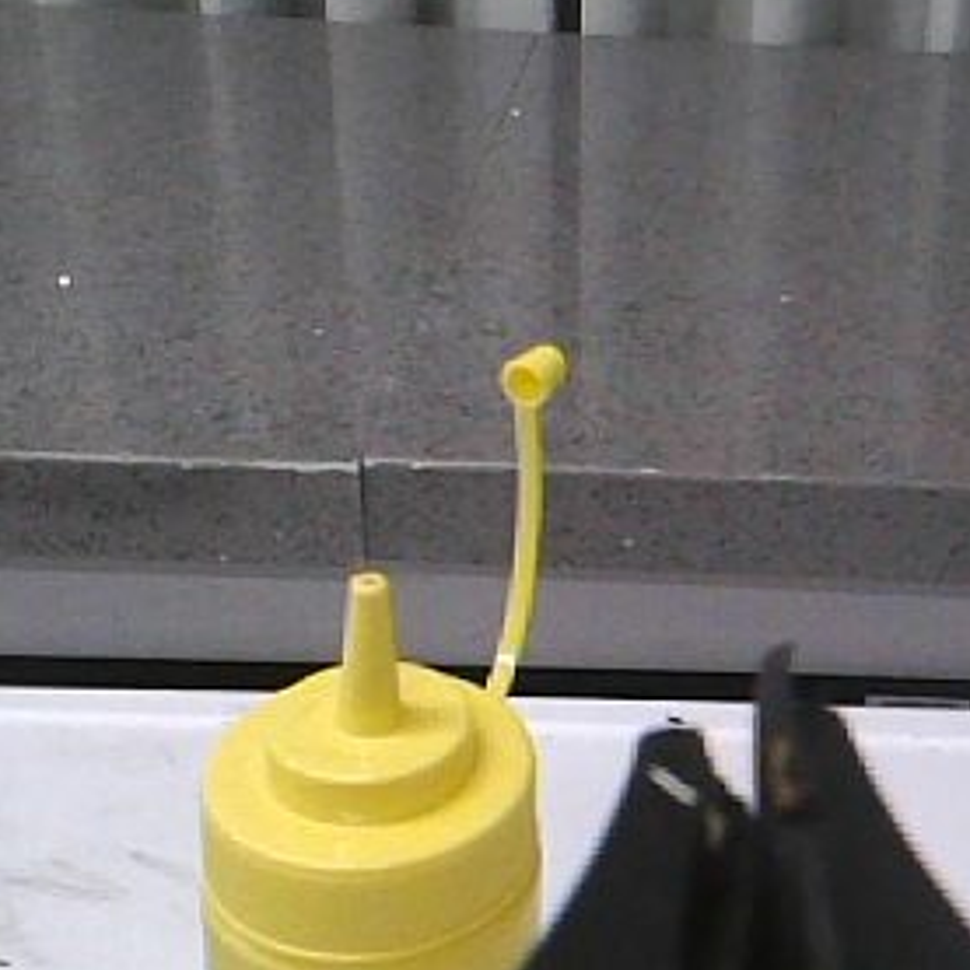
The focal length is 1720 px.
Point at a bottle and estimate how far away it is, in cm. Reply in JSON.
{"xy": [369, 796], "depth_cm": 30.1}
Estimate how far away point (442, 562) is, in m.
0.591
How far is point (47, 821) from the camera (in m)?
0.546
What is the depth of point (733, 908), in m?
0.089
